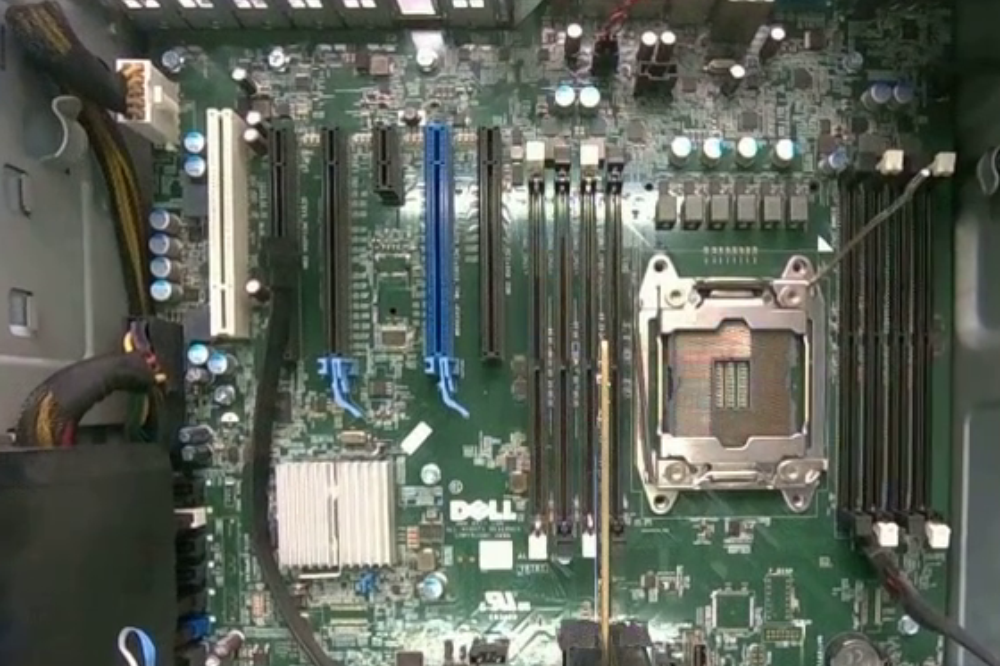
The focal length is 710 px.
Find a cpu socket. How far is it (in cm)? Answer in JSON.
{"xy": [731, 395], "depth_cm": 28.3}
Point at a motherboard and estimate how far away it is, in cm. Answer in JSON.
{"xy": [488, 440], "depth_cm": 28.5}
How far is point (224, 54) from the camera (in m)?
0.28
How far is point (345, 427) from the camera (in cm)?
28.4
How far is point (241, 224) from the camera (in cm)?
27.4
